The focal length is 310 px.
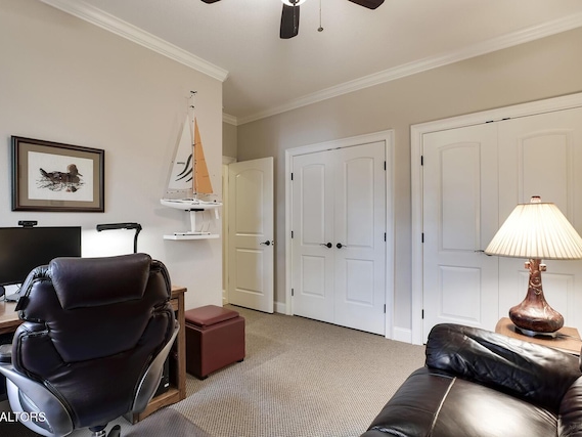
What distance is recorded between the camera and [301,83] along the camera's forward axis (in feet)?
11.3

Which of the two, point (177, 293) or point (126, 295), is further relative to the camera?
point (177, 293)

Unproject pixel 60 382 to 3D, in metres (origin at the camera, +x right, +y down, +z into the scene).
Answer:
(-0.85, 0.61, 1.11)

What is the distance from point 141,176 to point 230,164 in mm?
2074

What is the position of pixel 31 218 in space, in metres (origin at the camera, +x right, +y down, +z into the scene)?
(-1.65, 0.00, 1.90)

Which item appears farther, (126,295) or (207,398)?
(207,398)

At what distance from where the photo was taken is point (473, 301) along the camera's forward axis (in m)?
2.84

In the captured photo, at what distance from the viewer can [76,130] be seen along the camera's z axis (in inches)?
83.2

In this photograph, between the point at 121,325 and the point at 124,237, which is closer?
the point at 121,325

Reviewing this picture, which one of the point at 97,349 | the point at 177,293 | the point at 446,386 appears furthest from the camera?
the point at 177,293

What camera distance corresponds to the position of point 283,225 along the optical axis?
4.07m

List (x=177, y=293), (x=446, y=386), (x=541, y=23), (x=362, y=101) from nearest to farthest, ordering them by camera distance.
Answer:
1. (x=446, y=386)
2. (x=177, y=293)
3. (x=541, y=23)
4. (x=362, y=101)

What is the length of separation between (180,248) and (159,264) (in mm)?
1479

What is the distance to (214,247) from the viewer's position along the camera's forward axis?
122 inches

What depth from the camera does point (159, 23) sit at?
235cm

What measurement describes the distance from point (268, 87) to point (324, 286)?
95.3 inches

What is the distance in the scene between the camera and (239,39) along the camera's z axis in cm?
260

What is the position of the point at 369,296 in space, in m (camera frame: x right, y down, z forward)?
(0.85, 0.85, 3.40)

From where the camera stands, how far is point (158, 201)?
8.56 ft

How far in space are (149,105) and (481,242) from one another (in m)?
3.10

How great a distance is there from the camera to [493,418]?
1156 millimetres

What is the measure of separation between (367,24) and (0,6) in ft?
8.02

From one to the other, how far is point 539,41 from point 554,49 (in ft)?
0.43
